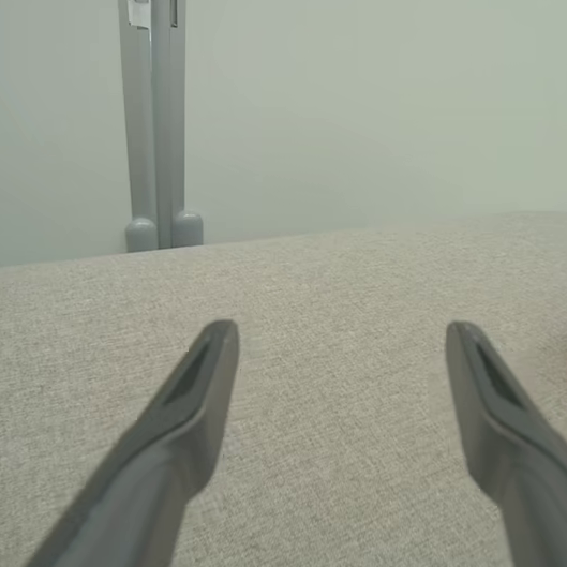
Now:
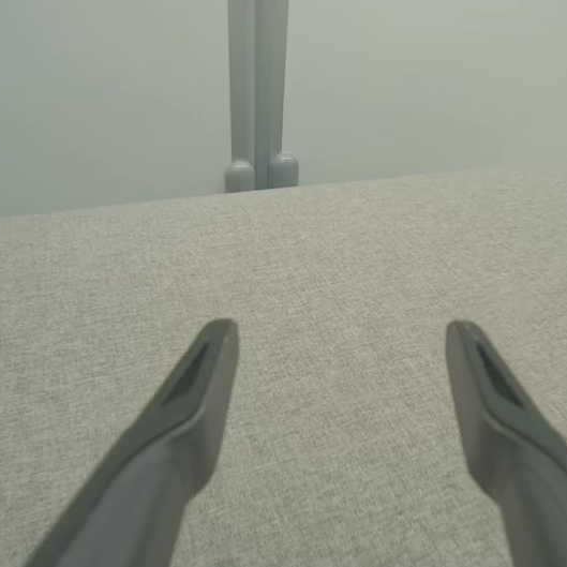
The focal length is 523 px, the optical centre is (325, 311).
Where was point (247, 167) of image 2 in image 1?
[148, 224]
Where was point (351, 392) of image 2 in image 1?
hidden
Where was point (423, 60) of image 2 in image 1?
[321, 124]
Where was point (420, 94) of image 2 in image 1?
[321, 155]
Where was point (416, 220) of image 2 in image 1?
[275, 282]
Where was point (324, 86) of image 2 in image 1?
[225, 147]
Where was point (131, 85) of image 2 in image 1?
[25, 146]
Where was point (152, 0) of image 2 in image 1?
[46, 66]
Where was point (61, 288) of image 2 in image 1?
out of view
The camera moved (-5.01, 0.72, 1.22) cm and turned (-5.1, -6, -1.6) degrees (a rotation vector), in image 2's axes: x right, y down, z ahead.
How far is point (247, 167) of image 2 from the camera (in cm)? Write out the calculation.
Same point in image 1: (148, 224)
Lens distortion: small
Without the rotation = (148, 224) rotated by (5.1, 6, 1.6) degrees = (208, 174)
Parallax in x = 208 - 247 = -39 px
Pixels from centre = 208 - 325 = -117 px
Depth = (focal length * move right - pixels from centre * move ahead) / parallax = (523 * (-5.01) - (-117) * 1.22) / (-39) = (-2620.23 - (-142.74)) / (-39) = -2477.49 / (-39) = 63.5 cm
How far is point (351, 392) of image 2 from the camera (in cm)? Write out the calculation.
Same point in image 1: hidden, so can't triangulate
Depth by eye ≈ 19.9 cm
